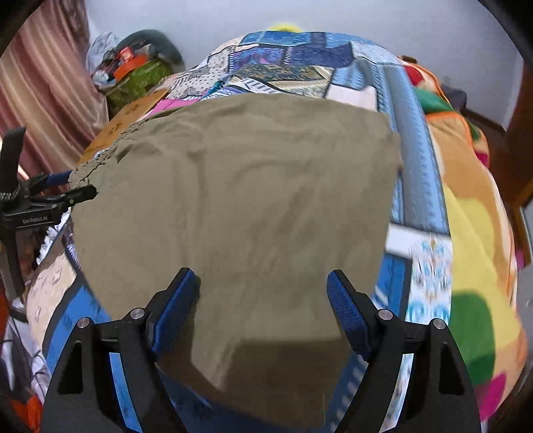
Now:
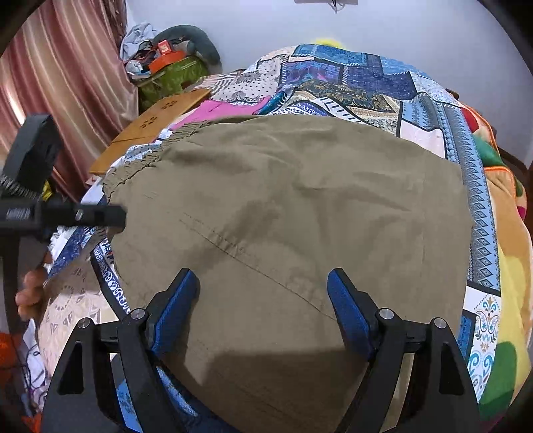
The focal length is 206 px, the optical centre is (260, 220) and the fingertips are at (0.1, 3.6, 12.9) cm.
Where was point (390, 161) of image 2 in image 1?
[300, 120]
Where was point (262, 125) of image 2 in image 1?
[185, 114]
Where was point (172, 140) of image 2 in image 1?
[119, 140]
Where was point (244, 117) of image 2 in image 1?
[175, 109]
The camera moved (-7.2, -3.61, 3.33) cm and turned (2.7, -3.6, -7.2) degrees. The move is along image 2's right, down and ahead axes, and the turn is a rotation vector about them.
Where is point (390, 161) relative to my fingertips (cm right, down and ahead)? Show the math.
Match in image 1: (300, 120)
Lens distortion: too large to triangulate
Depth by eye: about 17.7 cm
Right of the camera: about 13.6 cm
Down from the camera: about -6.2 cm
Offset = (right, down, depth) - fingertips = (13.6, -6.2, 17.7) - (0.1, 3.6, 12.9) = (13.5, -9.8, 4.8) cm
Is that point where the fingertips would close? no
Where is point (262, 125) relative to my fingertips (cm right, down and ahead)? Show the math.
Match in image 1: (185, 114)
Lens distortion: too large to triangulate
Depth by eye: about 21.6 cm
Right of the camera: about 0.2 cm
Down from the camera: about -10.8 cm
Offset = (right, down, depth) - fingertips = (0.2, -10.8, 21.6) - (0.1, 3.6, 12.9) = (0.1, -14.4, 8.7) cm
Is that point where the fingertips would close? no
